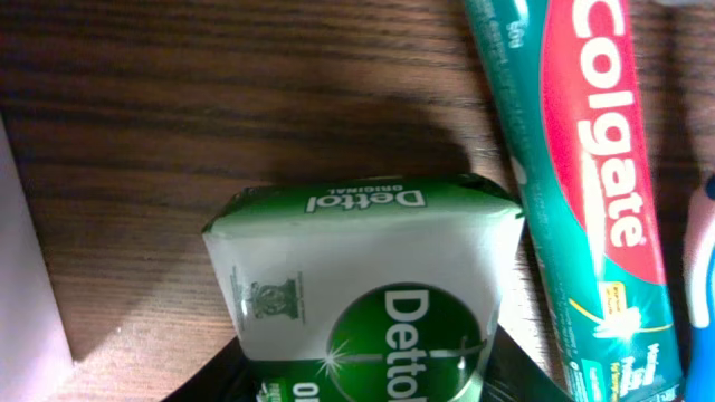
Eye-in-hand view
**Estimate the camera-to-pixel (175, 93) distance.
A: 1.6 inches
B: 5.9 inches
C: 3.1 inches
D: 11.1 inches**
C

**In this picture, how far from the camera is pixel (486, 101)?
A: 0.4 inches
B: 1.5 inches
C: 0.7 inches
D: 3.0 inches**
D

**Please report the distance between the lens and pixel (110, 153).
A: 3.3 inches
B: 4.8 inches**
A

